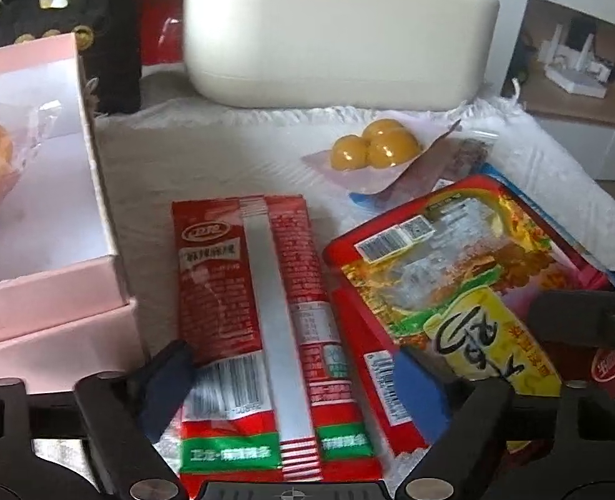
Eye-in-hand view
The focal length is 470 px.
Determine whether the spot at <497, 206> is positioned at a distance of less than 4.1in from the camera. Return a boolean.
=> false
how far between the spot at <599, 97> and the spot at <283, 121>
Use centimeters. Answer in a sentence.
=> The estimated distance from the spot at <283, 121> to the spot at <599, 97> is 153.0cm.
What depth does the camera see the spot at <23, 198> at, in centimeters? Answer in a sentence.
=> The distance between the lens and the spot at <23, 198> is 20.1cm.
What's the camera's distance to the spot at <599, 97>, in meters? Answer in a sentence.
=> The spot at <599, 97> lies at roughly 1.335m from the camera.
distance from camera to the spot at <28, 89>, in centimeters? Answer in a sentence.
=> The depth of the spot at <28, 89> is 21.5cm.
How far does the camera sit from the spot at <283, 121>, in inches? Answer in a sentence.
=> In this image, the depth of the spot at <283, 121> is roughly 11.8in.
